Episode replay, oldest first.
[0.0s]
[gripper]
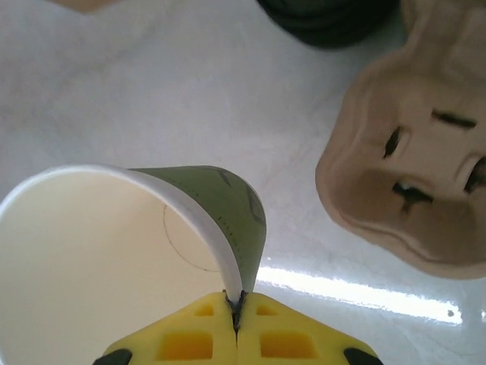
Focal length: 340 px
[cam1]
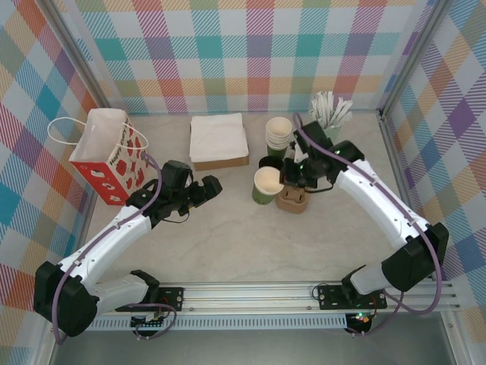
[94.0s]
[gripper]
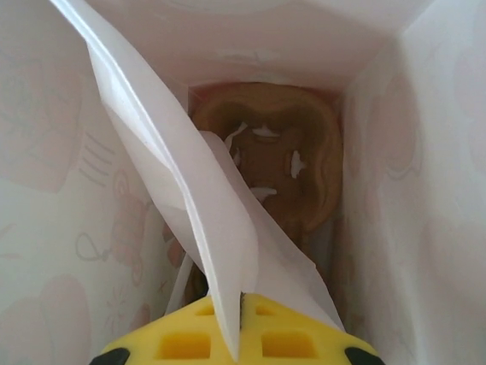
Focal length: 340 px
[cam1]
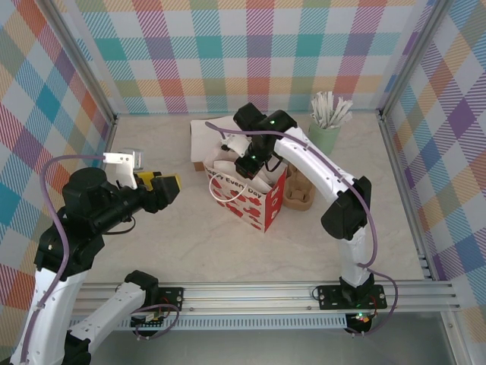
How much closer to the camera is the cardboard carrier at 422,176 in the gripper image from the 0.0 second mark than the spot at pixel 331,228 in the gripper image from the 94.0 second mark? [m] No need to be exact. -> 0.04 m.
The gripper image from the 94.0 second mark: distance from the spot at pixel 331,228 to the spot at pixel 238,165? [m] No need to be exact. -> 0.09 m.
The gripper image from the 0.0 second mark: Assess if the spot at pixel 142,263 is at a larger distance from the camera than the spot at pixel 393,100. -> No.
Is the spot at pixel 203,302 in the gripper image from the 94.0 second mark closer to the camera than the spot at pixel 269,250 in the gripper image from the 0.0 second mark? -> Yes.
